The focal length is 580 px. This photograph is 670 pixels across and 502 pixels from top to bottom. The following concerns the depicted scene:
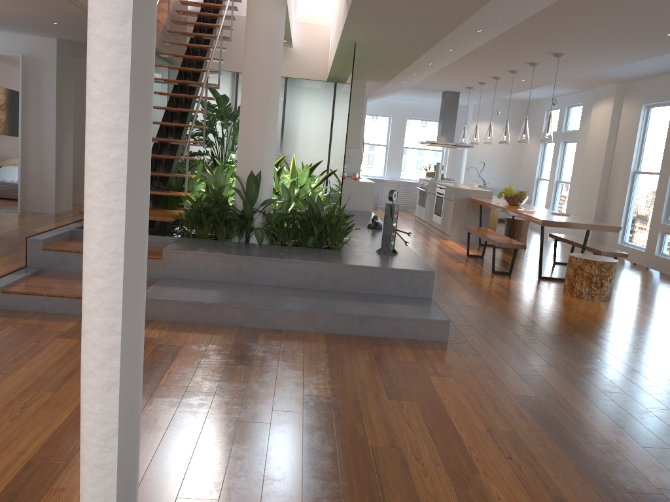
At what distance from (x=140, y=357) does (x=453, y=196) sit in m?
8.40

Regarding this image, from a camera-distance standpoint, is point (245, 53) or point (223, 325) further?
point (245, 53)

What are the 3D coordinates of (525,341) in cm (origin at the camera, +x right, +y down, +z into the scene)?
(137, 65, 417)

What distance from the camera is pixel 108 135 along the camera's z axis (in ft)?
3.06

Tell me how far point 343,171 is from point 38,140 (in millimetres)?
4698

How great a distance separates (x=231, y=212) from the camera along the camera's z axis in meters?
4.95

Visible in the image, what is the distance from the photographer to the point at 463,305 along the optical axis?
5055mm

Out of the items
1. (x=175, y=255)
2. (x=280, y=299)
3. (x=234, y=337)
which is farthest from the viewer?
(x=175, y=255)

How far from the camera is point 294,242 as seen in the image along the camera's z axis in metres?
5.07

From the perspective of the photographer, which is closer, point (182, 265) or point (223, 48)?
point (182, 265)

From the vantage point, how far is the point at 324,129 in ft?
30.1

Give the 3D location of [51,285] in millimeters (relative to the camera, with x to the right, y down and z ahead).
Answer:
(-1951, 236, 3991)

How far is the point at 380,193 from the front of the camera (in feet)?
45.4

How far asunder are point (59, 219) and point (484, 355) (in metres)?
6.07

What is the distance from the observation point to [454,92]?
35.8 feet

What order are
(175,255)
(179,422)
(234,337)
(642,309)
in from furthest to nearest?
(642,309), (175,255), (234,337), (179,422)

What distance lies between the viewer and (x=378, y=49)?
5.85 meters

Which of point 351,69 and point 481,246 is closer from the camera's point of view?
point 351,69

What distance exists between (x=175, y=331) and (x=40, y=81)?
18.8 ft

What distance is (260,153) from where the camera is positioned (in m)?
4.92

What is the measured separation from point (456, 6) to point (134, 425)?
3.69 m

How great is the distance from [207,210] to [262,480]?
3.15 meters

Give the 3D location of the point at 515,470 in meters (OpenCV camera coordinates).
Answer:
(0.74, 0.90, 2.38)
